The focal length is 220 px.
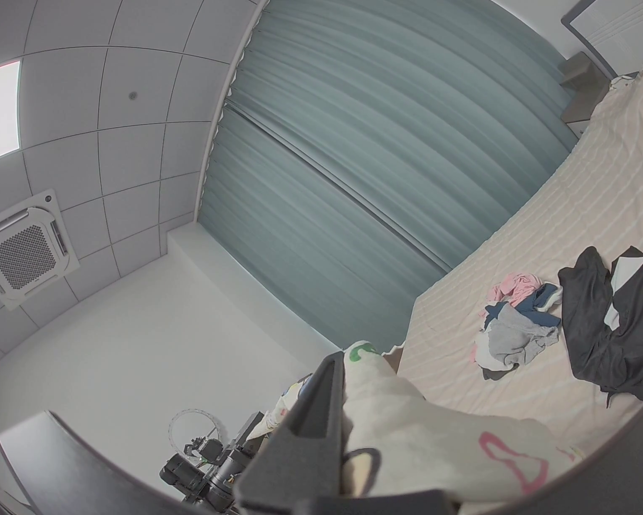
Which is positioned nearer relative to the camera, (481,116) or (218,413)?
(481,116)

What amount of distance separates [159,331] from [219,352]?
2.329 ft

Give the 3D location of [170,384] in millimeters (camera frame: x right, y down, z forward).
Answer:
(-1539, 1282, 1793)

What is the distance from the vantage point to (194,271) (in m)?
2.459

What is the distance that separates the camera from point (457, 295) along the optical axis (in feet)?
3.390

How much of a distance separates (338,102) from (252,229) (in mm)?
1543

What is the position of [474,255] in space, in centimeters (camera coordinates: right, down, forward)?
(92.3, -0.2, 113.3)

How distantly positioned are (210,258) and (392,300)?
214.5 centimetres

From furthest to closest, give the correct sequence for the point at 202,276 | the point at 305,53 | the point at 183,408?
the point at 202,276 > the point at 183,408 > the point at 305,53

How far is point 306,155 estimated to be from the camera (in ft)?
5.398

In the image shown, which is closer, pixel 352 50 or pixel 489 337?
pixel 489 337

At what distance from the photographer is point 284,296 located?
8.341 ft

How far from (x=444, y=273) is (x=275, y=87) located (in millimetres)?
2080

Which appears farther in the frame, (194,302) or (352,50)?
(194,302)

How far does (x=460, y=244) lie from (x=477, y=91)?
3.473 ft

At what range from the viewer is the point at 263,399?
2.107m

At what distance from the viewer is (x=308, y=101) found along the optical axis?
1.443 m

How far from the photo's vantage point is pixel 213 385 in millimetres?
1991

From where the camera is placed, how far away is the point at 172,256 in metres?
2.621

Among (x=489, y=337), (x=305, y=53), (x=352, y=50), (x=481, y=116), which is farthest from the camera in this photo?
(x=305, y=53)

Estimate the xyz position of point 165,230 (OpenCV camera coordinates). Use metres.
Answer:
(-1.971, -0.307, 2.410)

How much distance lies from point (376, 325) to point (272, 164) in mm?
1853

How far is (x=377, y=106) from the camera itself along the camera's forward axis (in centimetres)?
124.9
